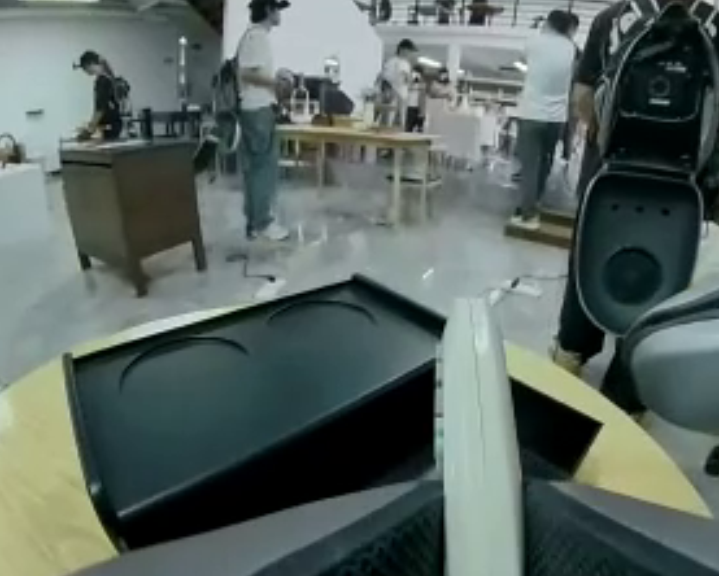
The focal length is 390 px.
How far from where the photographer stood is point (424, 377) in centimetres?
26.5

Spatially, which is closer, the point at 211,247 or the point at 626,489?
the point at 626,489

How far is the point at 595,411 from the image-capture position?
0.973 ft

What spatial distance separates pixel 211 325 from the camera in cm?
30.8

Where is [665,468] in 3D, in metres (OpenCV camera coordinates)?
(0.230, 0.146, 0.226)

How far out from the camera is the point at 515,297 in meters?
2.076

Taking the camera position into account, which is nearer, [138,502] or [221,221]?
[138,502]

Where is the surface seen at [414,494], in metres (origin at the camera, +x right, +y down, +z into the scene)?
(0.011, 0.051, 0.090)

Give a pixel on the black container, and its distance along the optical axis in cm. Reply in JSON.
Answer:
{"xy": [271, 398], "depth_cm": 23.7}

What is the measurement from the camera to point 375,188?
424.4cm

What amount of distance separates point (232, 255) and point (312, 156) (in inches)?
88.55

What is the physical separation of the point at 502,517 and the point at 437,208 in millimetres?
3805

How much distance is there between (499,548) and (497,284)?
232.9 centimetres

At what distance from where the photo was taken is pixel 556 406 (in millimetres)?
231

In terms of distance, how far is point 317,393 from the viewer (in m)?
0.240

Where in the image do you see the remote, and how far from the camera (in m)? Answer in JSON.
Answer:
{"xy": [476, 460], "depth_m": 0.093}

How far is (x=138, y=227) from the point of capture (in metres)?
2.098

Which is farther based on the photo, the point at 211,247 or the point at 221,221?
the point at 221,221

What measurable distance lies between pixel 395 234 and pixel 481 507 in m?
3.049
